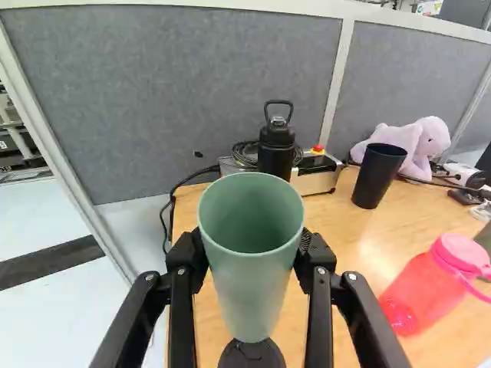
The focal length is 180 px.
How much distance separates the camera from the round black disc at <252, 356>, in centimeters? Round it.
25
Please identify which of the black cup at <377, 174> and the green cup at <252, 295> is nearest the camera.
green cup
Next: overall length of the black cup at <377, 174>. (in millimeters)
179
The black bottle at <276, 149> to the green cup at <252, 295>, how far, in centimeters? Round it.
27
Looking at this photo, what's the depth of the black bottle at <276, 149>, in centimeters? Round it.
34
